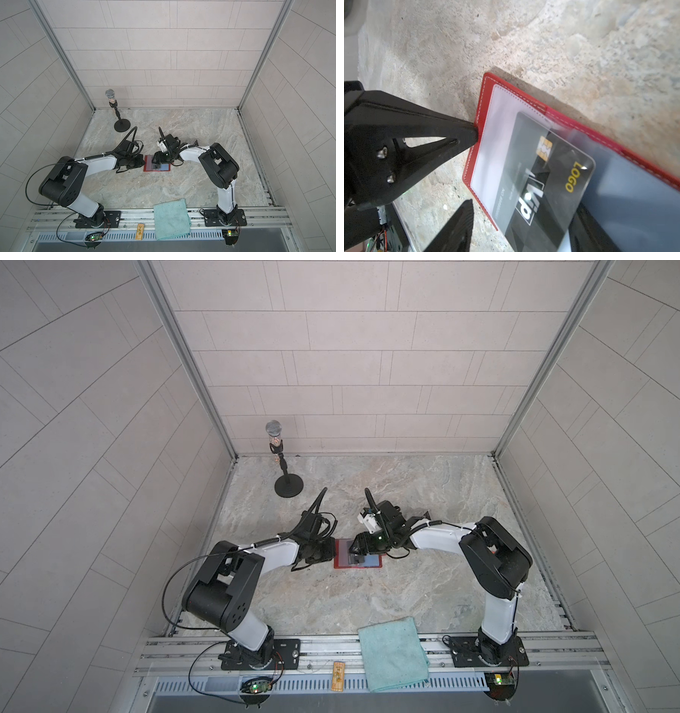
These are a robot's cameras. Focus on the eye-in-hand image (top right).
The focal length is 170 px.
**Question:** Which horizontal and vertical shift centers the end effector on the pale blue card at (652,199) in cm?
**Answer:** Right 6.0 centimeters, then up 2.2 centimeters

